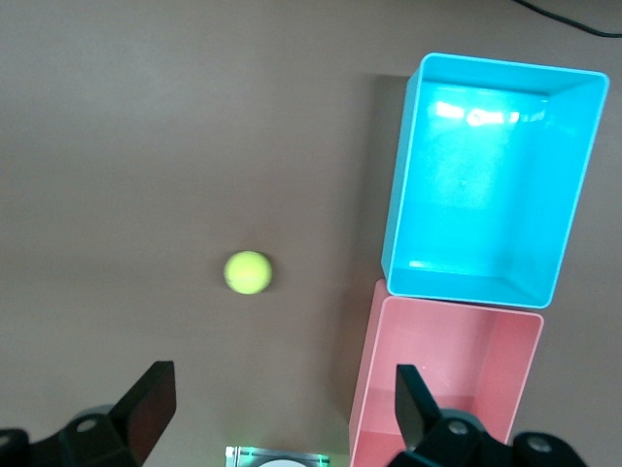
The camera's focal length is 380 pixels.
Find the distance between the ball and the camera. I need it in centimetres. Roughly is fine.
about 58 cm
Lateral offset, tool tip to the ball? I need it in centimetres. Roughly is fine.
9 cm left
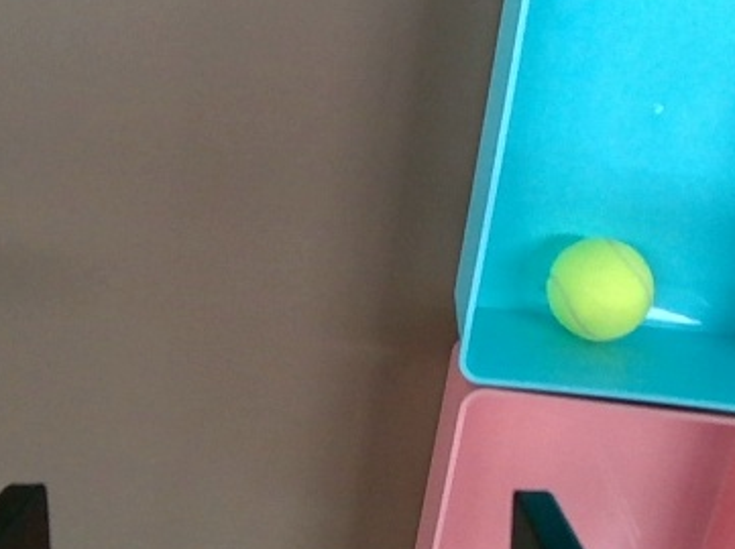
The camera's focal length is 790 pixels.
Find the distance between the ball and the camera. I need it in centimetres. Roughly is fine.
about 49 cm
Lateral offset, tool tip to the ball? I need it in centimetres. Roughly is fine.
18 cm right
